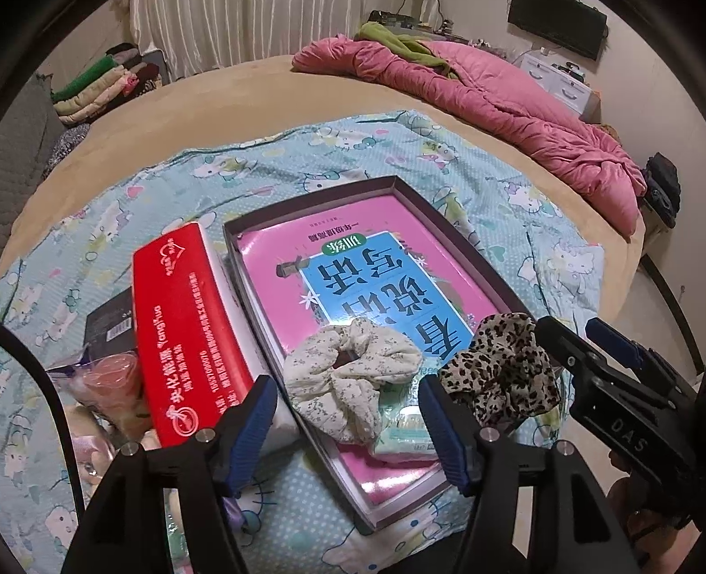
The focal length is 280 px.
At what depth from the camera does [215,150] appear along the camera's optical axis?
42.3 centimetres

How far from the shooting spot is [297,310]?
246 mm

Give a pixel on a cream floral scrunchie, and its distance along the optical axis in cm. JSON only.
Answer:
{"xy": [348, 381], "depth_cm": 16.5}

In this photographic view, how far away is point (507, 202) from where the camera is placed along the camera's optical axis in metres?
0.382

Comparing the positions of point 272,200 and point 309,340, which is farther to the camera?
point 272,200

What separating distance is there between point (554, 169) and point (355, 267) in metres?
0.607

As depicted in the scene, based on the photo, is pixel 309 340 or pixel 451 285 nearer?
pixel 309 340

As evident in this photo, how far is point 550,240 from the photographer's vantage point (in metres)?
0.341

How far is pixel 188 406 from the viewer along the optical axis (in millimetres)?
118

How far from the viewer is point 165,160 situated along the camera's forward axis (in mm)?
411

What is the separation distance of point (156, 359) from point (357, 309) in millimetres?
173

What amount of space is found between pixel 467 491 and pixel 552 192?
2.002 ft

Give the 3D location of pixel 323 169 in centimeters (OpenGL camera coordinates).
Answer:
(-4.5, 18.3, -39.9)

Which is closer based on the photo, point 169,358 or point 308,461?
point 169,358

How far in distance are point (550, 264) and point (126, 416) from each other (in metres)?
0.486

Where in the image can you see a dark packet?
[109, 318]

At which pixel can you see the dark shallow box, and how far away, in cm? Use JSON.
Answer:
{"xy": [430, 212], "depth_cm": 31.4}

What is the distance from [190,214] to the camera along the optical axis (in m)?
0.329

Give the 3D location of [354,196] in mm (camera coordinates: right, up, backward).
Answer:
(2, 114, -335)

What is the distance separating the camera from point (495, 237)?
1.082 ft

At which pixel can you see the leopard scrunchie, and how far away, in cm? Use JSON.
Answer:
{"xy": [501, 372], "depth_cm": 17.9}
